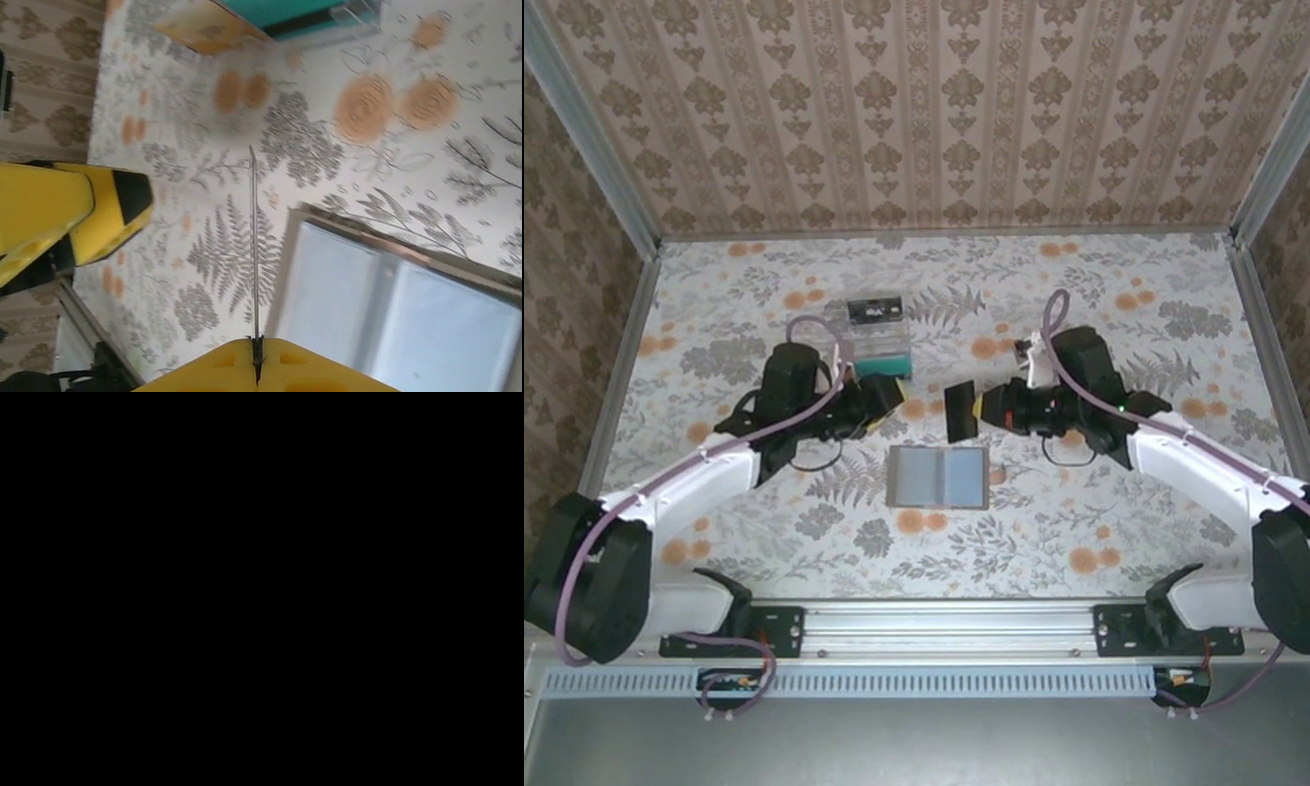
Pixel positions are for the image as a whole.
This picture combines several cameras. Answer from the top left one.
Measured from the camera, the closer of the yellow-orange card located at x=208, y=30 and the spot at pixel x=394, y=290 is the spot at pixel x=394, y=290.
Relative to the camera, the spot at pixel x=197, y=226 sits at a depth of 377 mm.
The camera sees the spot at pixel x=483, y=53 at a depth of 197 mm.
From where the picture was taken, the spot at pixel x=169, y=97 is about 437 mm away.
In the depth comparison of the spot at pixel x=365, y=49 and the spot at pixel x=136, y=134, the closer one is the spot at pixel x=365, y=49.
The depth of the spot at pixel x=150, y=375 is 431 mm.
